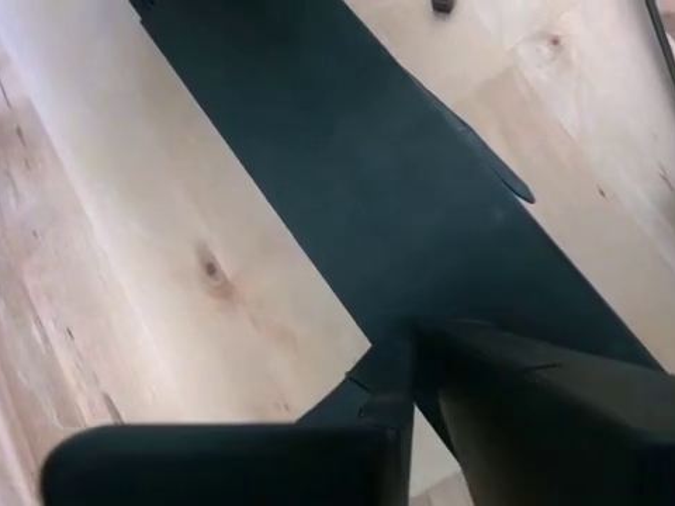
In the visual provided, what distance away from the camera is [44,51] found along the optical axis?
22.6cm

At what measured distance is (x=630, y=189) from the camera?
0.14 m

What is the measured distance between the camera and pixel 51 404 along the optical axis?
0.21 metres

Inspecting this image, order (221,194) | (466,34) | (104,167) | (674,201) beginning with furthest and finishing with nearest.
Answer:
(104,167), (221,194), (466,34), (674,201)

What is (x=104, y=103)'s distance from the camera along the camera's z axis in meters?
0.21

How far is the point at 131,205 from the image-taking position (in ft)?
0.66

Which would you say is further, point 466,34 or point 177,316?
point 177,316

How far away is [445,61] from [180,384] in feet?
0.53

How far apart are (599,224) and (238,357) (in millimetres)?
139

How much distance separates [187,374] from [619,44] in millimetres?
199

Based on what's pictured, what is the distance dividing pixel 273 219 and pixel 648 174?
13.3 centimetres

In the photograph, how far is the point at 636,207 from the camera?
0.14 m

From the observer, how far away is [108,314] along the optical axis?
0.20m

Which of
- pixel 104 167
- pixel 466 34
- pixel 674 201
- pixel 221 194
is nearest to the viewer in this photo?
pixel 674 201

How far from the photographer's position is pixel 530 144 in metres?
0.15

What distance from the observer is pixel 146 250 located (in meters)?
0.20

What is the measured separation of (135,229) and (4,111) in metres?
0.10

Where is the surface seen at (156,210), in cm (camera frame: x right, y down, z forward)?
(-7.5, -1.8, 19.8)

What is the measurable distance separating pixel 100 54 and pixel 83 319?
11.9cm

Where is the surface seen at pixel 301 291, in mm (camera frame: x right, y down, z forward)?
(-13, 15, 174)

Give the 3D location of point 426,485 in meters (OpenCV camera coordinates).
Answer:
(0.031, 0.080, 0.154)

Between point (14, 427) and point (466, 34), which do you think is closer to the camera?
point (466, 34)
